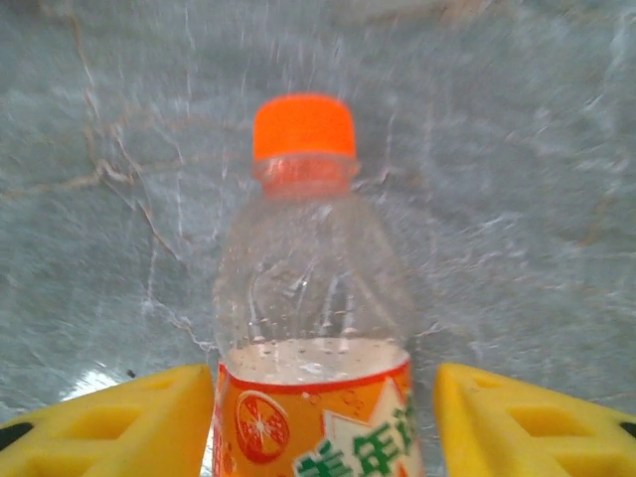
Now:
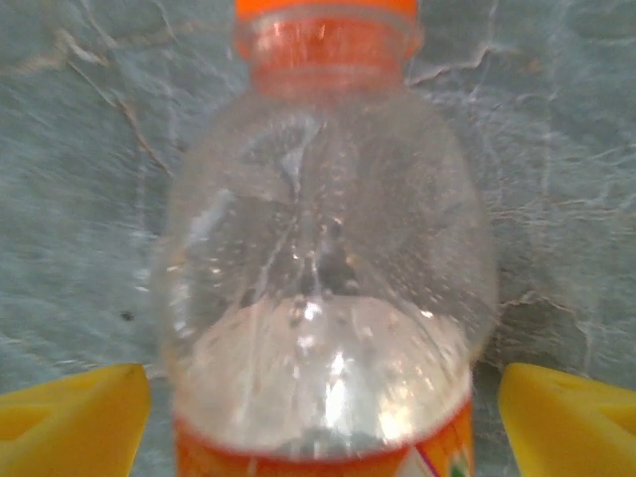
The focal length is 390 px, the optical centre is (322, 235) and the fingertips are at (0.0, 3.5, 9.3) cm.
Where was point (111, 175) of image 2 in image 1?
[129, 260]
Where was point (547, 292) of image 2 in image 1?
[446, 323]
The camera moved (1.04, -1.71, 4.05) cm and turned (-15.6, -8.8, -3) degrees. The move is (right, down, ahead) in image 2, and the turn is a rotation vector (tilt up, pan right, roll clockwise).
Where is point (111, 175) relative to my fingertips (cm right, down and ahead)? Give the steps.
In image 1: (129, 260)
Lens distortion: small
Corrected for the turn = (129, 260) rotated by (15.6, 8.8, 3) degrees = (197, 146)
Parallax in x = 197 - 111 = 86 px
Pixels from centre = 197 - 322 = -125 px
Depth = (focal length * move right - pixels from centre * move ahead) / parallax = (390 * 1.04 - (-125) * 4.05) / 86 = (405.6 - (-506.25)) / 86 = 911.85 / 86 = 10.6 cm
Right of the camera = (x - centre x) * depth / focal length = (111 - 322) * 10.6 / 390 = -5.7 cm
Down from the camera = (y - centre y) * depth / focal length = (175 - 235) * 10.6 / 390 = -1.6 cm
From the fingertips = (right, down, depth) - fingertips = (-5.7, -1.6, 10.6) - (0.0, 3.5, 9.3) = (-5.7, -5.1, 1.3) cm
Between the fingers? no
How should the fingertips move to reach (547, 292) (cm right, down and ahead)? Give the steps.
In image 1: (446, 323)
Lens distortion: small
Corrected for the turn = (446, 323) rotated by (15.6, 8.8, 3) degrees = (510, 225)
Parallax in y = 225 - 292 = -67 px
Pixels from centre = 225 - 235 = -10 px
Depth = (focal length * move down - pixels from centre * move ahead) / parallax = (390 * (-1.71) - (-10) * 4.05) / (-67) = (-666.9 - (-40.5)) / (-67) = -626.4 / (-67) = 9.3 cm
Right of the camera = (x - centre x) * depth / focal length = (547 - 322) * 9.3 / 390 = 5.4 cm
Down from the camera = (y - centre y) * depth / focal length = (292 - 235) * 9.3 / 390 = 1.4 cm
From the fingertips = (right, down, depth) - fingertips = (5.4, 1.4, 9.3) - (0.0, 3.5, 9.3) = (5.4, -2.1, 0.0) cm
Between the fingers? no
